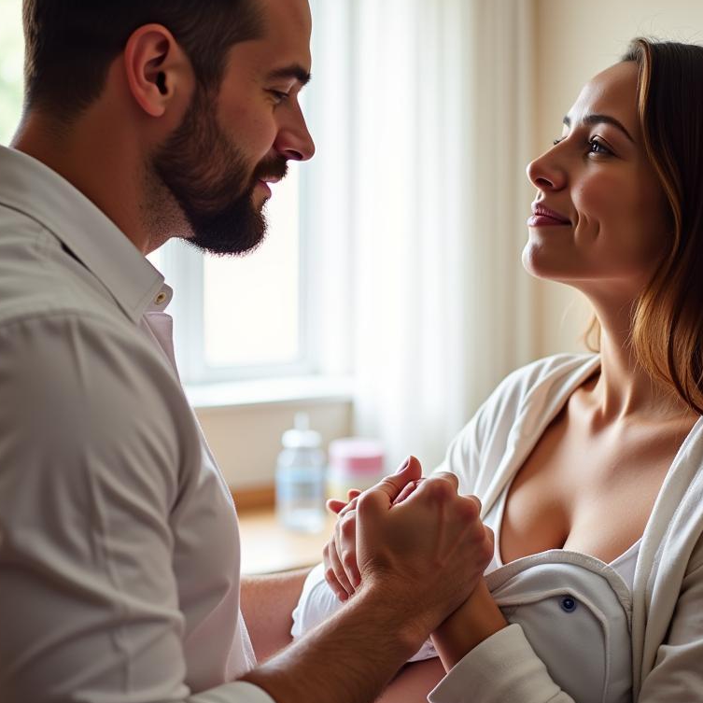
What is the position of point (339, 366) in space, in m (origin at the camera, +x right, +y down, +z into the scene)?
(-0.04, 0.05, 3.31)

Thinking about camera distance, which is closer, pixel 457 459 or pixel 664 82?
pixel 664 82

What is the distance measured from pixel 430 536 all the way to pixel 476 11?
2162 millimetres

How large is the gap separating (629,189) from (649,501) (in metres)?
0.47

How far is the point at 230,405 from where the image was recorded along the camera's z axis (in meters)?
2.96

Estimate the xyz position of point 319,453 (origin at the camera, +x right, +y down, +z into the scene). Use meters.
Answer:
(-0.10, 0.31, 2.99)

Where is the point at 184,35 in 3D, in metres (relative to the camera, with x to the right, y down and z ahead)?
(-0.18, -0.34, 1.05)

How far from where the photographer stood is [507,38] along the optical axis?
2.99 meters

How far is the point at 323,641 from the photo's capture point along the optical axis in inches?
38.8

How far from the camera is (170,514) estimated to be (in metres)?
0.93

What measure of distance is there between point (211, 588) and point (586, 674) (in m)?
0.54

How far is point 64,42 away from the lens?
1.05m

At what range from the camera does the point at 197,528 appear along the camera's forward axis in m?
0.96

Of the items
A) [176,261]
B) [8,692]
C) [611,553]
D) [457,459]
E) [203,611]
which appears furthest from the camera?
[176,261]

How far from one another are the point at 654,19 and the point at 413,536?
1936mm

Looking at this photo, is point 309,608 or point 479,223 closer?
point 309,608

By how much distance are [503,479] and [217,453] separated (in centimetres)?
157

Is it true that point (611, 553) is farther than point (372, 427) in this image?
No

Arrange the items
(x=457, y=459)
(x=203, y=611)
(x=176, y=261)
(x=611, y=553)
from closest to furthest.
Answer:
1. (x=203, y=611)
2. (x=611, y=553)
3. (x=457, y=459)
4. (x=176, y=261)

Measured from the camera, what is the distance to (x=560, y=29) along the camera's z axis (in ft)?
9.75

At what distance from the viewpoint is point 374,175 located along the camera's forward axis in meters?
3.03

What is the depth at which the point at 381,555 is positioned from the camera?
116 centimetres

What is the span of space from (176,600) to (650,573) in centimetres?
66
